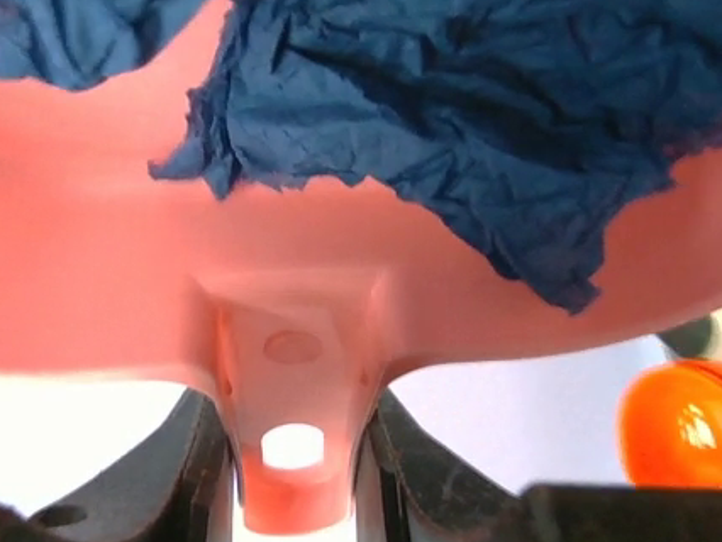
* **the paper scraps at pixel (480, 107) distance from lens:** 10 centimeters.
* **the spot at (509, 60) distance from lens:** 9 centimeters.
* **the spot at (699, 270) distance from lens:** 9 centimeters.
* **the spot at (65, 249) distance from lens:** 10 centimeters.
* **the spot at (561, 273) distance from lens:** 10 centimeters.
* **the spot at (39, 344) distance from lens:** 9 centimeters.
